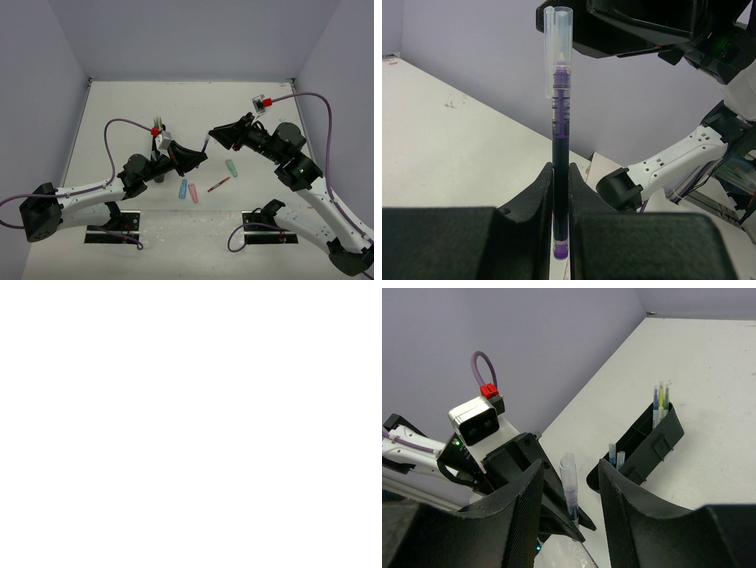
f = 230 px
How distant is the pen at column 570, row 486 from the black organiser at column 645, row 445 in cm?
32.9 centimeters

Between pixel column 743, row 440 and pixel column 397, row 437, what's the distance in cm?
65.0 centimeters

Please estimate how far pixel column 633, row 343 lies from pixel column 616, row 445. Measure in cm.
50.2 centimeters

